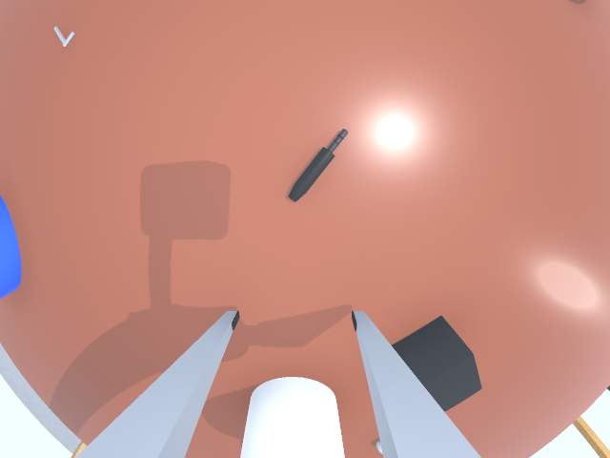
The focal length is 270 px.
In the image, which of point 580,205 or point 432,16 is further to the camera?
point 580,205

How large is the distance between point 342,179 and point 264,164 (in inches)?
1.63

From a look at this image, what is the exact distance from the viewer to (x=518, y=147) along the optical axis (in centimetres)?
13.2

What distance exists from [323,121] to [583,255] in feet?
0.894

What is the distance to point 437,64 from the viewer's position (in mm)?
120

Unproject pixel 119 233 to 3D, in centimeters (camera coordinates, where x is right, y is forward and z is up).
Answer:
(-11.7, 14.1, -0.3)

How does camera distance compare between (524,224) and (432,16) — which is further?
(524,224)

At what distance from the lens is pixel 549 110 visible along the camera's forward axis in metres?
0.125

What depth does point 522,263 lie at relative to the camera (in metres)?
0.153

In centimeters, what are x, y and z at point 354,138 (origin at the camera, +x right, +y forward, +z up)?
(2.5, 13.2, 4.7)

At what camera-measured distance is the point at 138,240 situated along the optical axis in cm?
14.2

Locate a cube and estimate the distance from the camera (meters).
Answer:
(440, 363), 0.127 meters

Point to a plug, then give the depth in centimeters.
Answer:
(315,168), 12.7 centimeters

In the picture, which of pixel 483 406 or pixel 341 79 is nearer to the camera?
pixel 341 79

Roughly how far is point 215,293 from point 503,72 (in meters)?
0.234

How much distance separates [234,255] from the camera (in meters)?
0.146

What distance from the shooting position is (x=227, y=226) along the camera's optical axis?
0.464 ft

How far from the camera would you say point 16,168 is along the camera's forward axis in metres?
0.125
